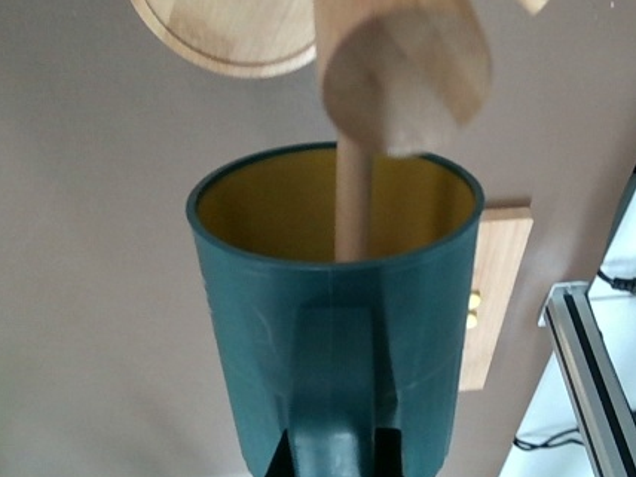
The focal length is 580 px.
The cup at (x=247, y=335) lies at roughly 154 mm from the camera.
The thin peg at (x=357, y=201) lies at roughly 159 mm from the camera.
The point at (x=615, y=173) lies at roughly 481 mm from the camera.
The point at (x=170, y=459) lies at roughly 904 mm from the camera.
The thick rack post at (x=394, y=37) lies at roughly 81 mm from the camera.
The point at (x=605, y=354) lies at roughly 549 mm from the camera.
